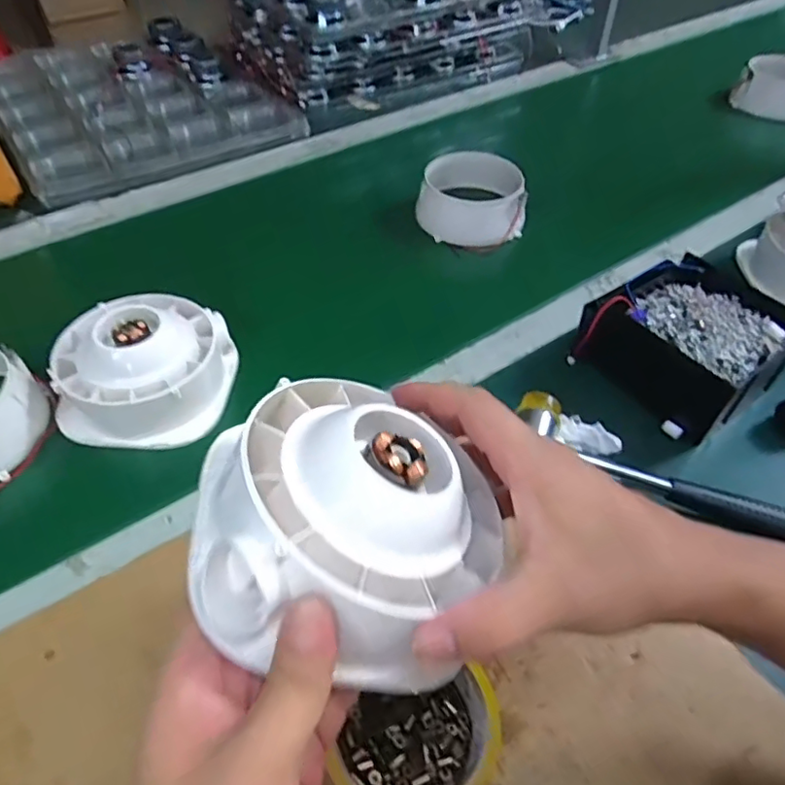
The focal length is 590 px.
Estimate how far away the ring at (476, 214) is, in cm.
68.0
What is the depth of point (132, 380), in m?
0.462
